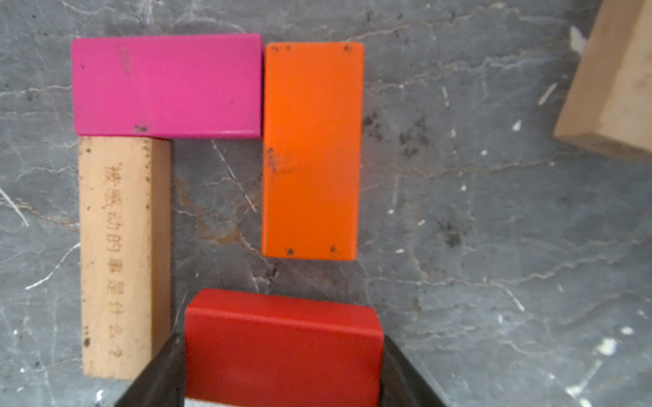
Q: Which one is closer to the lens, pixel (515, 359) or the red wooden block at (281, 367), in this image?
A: The red wooden block at (281, 367).
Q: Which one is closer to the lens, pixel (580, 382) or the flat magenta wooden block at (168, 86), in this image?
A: The flat magenta wooden block at (168, 86).
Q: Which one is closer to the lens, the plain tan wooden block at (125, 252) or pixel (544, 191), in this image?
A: The plain tan wooden block at (125, 252).
